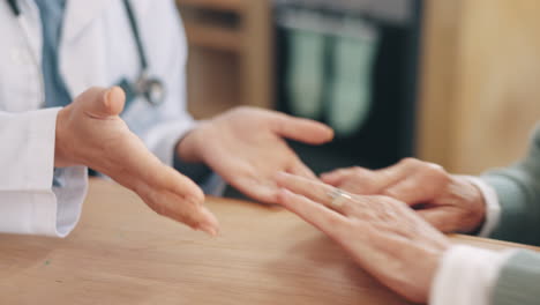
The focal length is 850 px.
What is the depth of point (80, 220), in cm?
82.9
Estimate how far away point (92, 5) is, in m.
0.96
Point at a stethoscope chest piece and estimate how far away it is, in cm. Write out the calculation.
Position in the image: (150, 89)
Opposite edges: (139, 77), (163, 101)
Span in the image = sqrt((163 - 139)^2 + (101 - 77)^2) = 34 px
Physical span: about 4.2 cm
Depth = focal length * physical span / span in the image = 850 * 4.2 / 34 = 105.0 cm
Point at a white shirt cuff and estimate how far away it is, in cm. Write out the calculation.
Position in the image: (489, 205)
Opposite edges: (479, 178), (492, 232)
Span in the image = sqrt((492 - 479)^2 + (232 - 178)^2) = 56 px
Physical span: about 5.6 cm
Depth = focal length * physical span / span in the image = 850 * 5.6 / 56 = 85.0 cm
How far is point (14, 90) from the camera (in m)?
0.90
